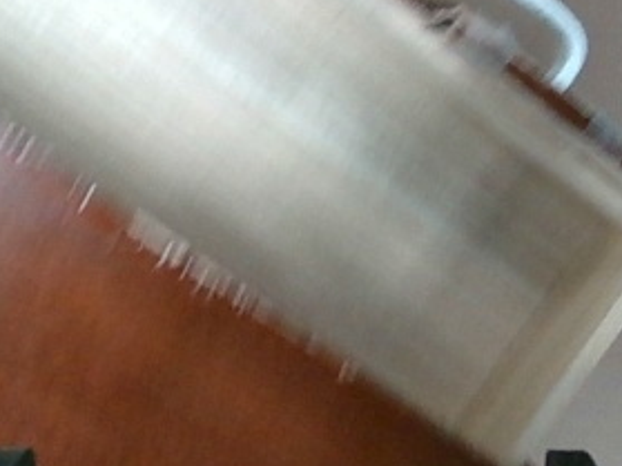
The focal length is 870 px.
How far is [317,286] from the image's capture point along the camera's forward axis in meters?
0.387

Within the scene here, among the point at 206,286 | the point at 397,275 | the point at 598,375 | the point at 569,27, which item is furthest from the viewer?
the point at 598,375

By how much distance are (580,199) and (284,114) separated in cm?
14.3

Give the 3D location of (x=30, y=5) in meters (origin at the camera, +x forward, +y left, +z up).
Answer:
(0.343, 0.113, 0.091)

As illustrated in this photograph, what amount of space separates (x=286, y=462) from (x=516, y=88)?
16.3cm

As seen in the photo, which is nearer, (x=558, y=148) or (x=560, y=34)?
(x=558, y=148)

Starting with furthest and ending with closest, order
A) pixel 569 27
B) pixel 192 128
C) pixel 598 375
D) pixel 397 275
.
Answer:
pixel 598 375
pixel 569 27
pixel 397 275
pixel 192 128

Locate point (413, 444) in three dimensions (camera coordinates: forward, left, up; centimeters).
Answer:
(32.0, -3.7, -7.6)

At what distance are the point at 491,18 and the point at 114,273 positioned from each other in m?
0.304

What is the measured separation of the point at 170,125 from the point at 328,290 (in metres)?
0.100

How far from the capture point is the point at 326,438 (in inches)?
12.35

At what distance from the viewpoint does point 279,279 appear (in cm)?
38.4

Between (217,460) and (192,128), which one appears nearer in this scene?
(217,460)

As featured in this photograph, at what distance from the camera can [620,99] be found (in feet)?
1.709

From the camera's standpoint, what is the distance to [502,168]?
1.281ft

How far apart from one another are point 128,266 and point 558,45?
1.071 feet

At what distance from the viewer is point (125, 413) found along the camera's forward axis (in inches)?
11.80

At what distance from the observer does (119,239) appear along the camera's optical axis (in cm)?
28.7

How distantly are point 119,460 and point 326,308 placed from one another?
0.394ft

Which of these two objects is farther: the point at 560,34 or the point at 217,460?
the point at 560,34

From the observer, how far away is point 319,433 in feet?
1.026

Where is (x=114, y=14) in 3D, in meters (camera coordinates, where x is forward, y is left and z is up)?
(0.349, 0.080, 0.089)

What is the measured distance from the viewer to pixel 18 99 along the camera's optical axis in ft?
1.147
